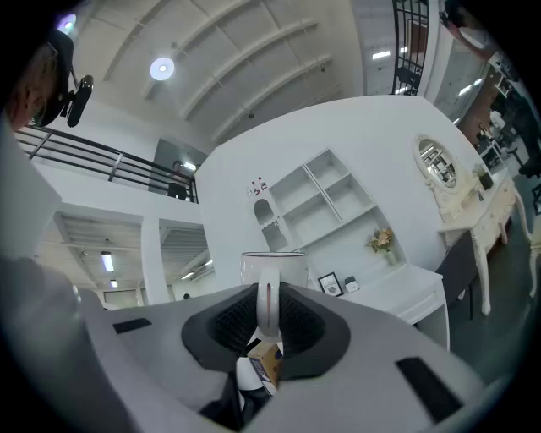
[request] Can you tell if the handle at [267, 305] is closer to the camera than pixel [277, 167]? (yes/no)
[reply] yes
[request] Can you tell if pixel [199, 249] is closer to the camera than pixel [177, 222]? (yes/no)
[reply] no
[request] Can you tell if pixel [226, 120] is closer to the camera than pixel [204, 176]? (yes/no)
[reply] no
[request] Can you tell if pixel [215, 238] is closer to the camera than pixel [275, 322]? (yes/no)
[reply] no
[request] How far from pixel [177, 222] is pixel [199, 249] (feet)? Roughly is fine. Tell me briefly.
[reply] Pixel [199, 249] and pixel [177, 222] sit about 6 feet from each other.
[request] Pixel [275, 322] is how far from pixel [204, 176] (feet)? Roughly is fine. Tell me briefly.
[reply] The Euclidean distance from pixel [204, 176] to pixel [275, 322] measures 10 feet.
